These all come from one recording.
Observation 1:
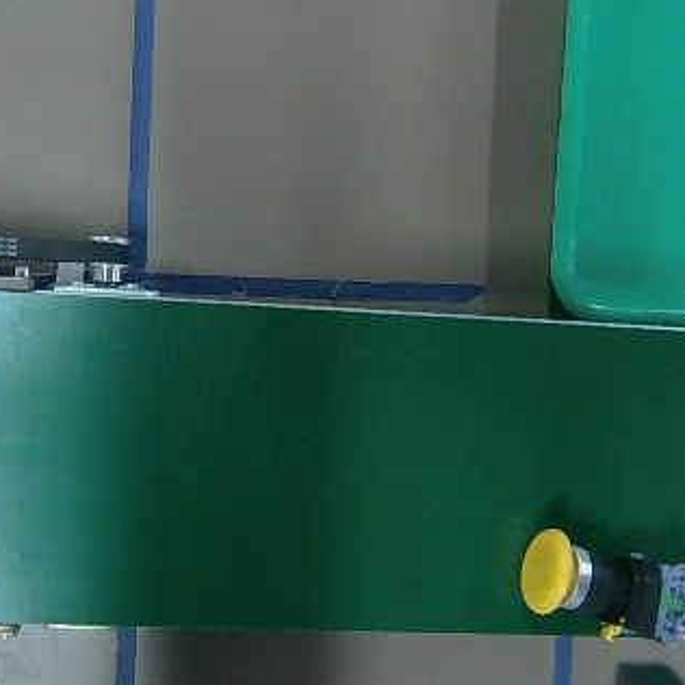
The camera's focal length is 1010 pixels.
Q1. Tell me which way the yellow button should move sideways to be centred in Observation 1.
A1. Left.

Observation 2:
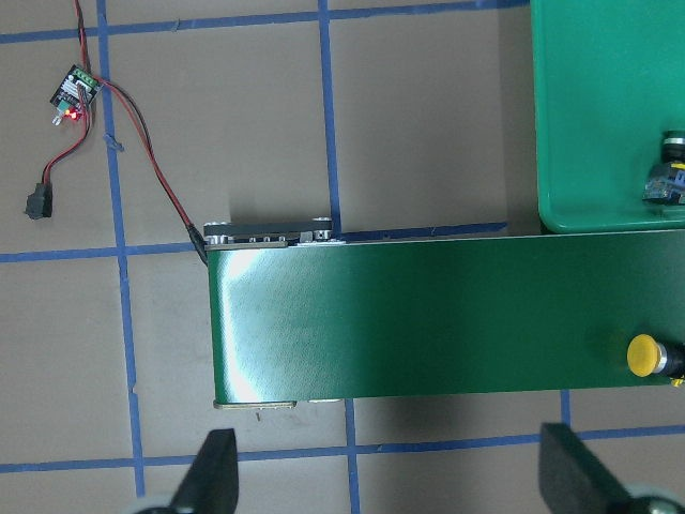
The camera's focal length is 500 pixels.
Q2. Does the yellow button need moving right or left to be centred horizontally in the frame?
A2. Left.

